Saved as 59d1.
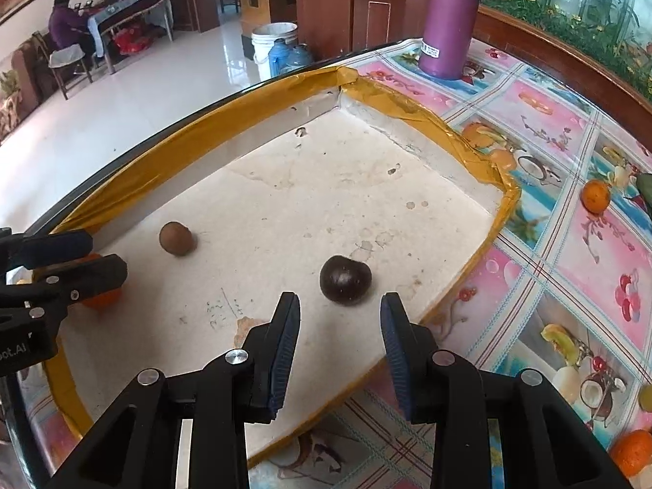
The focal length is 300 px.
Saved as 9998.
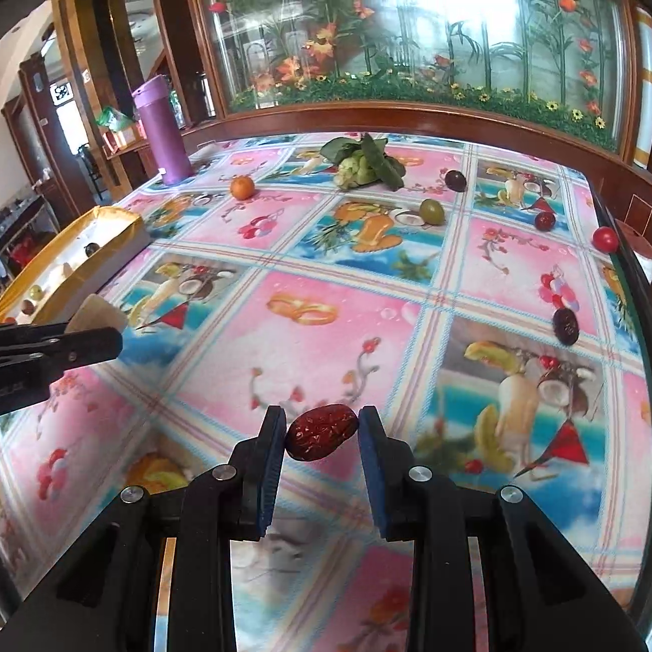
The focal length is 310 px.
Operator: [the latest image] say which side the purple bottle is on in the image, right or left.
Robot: left
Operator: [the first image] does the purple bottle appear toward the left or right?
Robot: right
